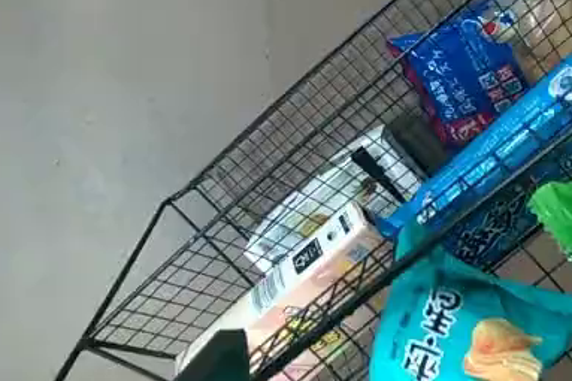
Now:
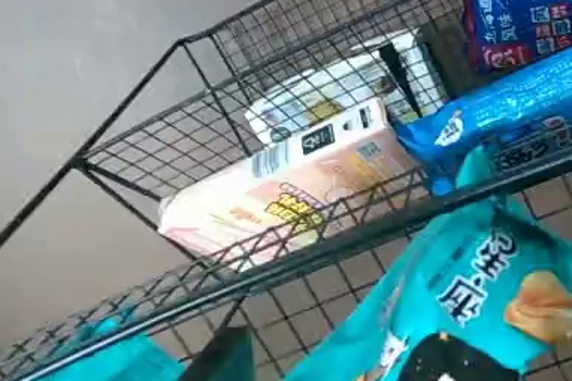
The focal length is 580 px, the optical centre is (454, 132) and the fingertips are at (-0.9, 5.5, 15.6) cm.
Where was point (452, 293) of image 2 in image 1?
[411, 358]
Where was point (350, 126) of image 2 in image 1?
[333, 235]
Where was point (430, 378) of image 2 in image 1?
out of view
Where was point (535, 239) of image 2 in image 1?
[484, 289]
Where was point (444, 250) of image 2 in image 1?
[394, 319]
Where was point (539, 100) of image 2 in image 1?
[499, 160]
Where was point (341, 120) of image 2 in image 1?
[324, 231]
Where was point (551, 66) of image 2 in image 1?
[502, 125]
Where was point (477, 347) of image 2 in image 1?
out of view
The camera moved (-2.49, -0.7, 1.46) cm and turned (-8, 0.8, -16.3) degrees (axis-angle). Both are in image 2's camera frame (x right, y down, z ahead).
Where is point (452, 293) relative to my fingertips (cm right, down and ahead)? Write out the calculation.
Same point in image 1: (411, 358)
Lens distortion: small
With the camera's turn undone = (411, 358) rotated by (8, -0.8, 16.3) degrees = (357, 249)
Parallax in x = 357 - 452 = -95 px
Pixels from centre = 357 - 454 = -97 px
Depth = (focal length × move right - pixels from centre × move ahead) / parallax = (580 × (-2.49) - (-97) × 1.46) / (-95) = (-1444.2 - (-141.62)) / (-95) = -1302.58 / (-95) = 13.7 cm
Right of the camera = (x - centre x) × depth / focal length = (452 - 454) × 13.7 / 580 = 0.0 cm
Down from the camera = (y - centre y) × depth / focal length = (293 - 132) × 13.7 / 580 = 3.8 cm
Offset = (right, down, depth) - fingertips = (0.0, 3.8, 13.7) - (-0.9, 5.5, 15.6) = (0.9, -1.7, -1.9) cm
If I closed now, would that point be between the fingertips? no
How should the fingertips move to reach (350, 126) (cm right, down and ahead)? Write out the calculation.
Same point in image 1: (333, 235)
Lens distortion: small
With the camera's turn undone = (333, 235) rotated by (8, -0.8, 16.3) degrees = (313, 115)
Parallax in x = 313 - 350 = -37 px
Pixels from centre = 313 - 454 = -141 px
Depth = (focal length × move right - pixels from centre × move ahead) / parallax = (580 × (-2.49) - (-141) × 1.46) / (-37) = (-1444.2 - (-205.86)) / (-37) = -1238.34 / (-37) = 33.5 cm
Right of the camera = (x - centre x) × depth / focal length = (350 - 454) × 33.5 / 580 = -6.0 cm
Down from the camera = (y - centre y) × depth / focal length = (126 - 132) × 33.5 / 580 = -0.3 cm
Offset = (right, down, depth) - fingertips = (-6.0, -0.3, 33.5) - (-0.9, 5.5, 15.6) = (-5.1, -5.8, 17.9) cm
If I closed now, would that point be between the fingertips? no
